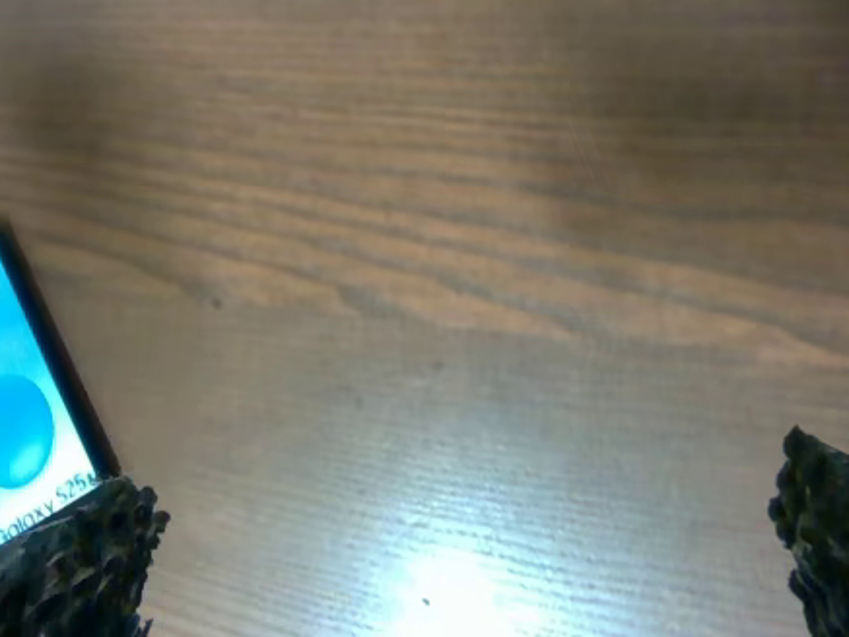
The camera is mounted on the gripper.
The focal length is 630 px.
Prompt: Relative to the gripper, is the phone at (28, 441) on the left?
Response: Yes

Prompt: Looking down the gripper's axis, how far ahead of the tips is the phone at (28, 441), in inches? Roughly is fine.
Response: 7 in

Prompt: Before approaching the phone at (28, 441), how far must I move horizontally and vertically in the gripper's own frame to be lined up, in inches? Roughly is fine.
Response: Left 8 in / down 5 in

